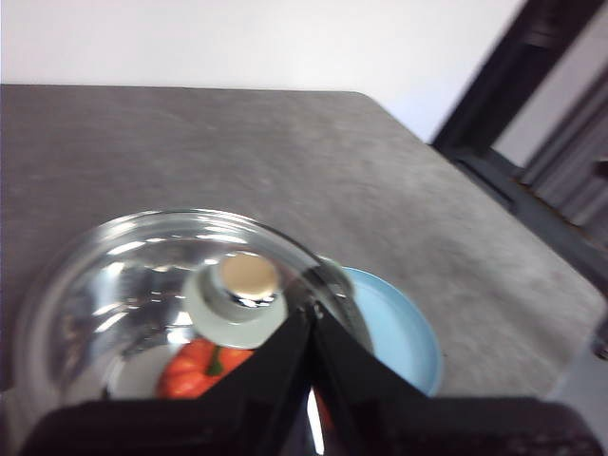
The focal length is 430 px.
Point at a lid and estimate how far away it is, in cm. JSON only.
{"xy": [157, 280], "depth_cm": 36.9}
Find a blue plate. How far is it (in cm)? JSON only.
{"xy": [404, 339], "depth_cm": 56.2}
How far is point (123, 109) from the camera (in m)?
0.700
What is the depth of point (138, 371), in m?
0.367
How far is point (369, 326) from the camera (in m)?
0.557
